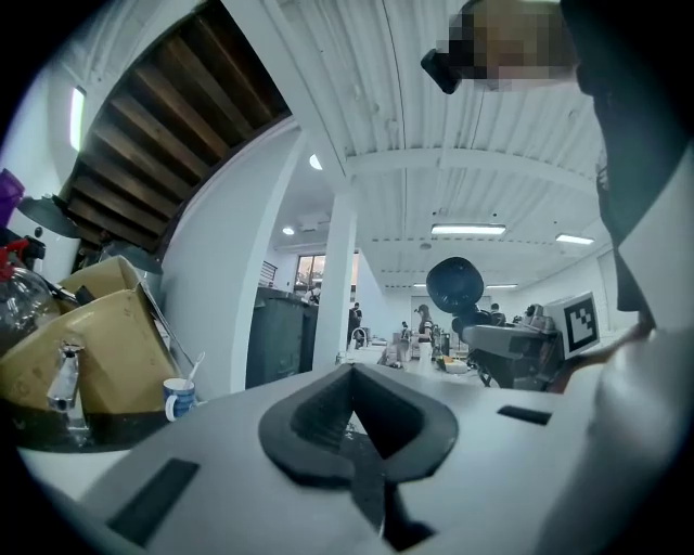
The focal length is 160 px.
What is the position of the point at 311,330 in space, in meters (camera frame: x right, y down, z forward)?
(-0.383, 0.517, 1.613)

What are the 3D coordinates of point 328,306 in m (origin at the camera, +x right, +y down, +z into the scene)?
(-0.194, 0.244, 1.483)

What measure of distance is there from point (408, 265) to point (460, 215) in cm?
205.2

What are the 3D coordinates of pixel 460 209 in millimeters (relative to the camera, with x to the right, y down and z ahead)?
(1682, -1064, 2088)

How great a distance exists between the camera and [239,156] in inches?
52.03

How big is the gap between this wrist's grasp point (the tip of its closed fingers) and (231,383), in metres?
0.857

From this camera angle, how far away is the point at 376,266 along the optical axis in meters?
4.215

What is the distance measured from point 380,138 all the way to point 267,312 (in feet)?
6.158

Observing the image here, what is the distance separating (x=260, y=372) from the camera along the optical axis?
863 millimetres

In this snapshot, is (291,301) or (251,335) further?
(291,301)

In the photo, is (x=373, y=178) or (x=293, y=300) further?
(x=373, y=178)

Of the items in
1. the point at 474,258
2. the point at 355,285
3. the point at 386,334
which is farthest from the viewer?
the point at 355,285

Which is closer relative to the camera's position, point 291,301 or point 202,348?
point 202,348

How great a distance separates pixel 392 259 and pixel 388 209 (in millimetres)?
1752

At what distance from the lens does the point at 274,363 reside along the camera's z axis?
0.935 metres

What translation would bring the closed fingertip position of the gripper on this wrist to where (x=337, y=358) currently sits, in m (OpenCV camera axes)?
(-0.093, 0.537, 1.047)

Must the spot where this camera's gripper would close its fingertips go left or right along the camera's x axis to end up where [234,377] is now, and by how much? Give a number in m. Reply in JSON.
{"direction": "left", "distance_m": 0.553}

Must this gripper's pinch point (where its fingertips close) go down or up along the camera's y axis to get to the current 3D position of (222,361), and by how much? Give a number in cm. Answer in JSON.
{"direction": "down", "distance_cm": 34.6}

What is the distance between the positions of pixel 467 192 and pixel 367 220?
1.581 metres

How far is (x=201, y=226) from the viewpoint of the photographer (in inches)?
43.69

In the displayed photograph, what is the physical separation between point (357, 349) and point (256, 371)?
5.796ft

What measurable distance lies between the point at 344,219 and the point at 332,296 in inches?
33.42

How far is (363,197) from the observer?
218.6cm

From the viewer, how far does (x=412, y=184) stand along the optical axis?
185.6 cm

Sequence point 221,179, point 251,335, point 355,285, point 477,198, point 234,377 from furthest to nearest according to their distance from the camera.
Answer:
point 355,285 > point 477,198 > point 221,179 > point 251,335 > point 234,377

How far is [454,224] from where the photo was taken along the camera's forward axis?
6.497 feet

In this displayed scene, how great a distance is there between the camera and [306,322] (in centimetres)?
154.3
